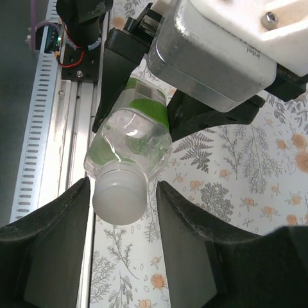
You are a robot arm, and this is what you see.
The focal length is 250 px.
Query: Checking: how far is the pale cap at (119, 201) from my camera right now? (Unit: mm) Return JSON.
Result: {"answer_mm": 140}
